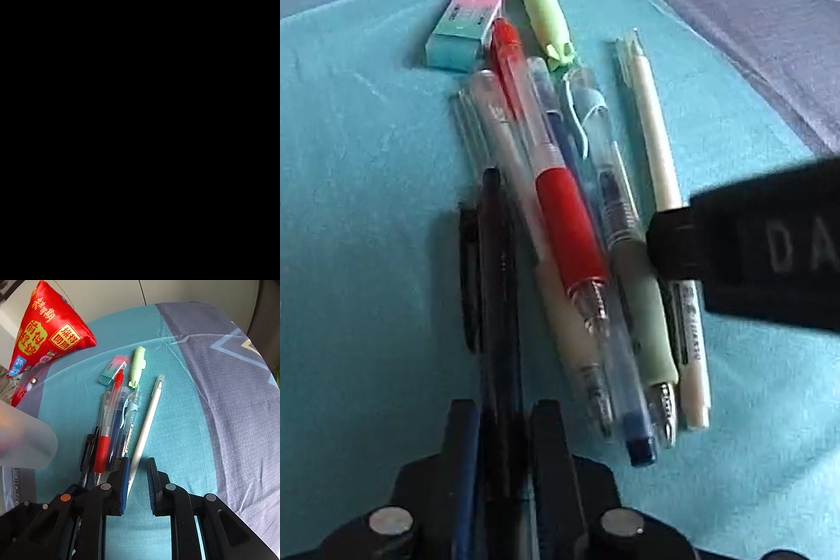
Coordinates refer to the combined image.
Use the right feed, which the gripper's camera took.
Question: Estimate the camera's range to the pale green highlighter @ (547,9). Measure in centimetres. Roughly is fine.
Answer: I'd say 20 centimetres.

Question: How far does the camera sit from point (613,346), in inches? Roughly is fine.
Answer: Point (613,346) sits about 5 inches away.

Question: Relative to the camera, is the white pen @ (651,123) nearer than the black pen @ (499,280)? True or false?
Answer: False.

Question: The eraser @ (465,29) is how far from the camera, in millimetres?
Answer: Roughly 185 millimetres from the viewpoint.

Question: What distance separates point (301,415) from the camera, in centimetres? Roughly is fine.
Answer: The depth is 12 centimetres.

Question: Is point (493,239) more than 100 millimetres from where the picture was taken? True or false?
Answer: True.

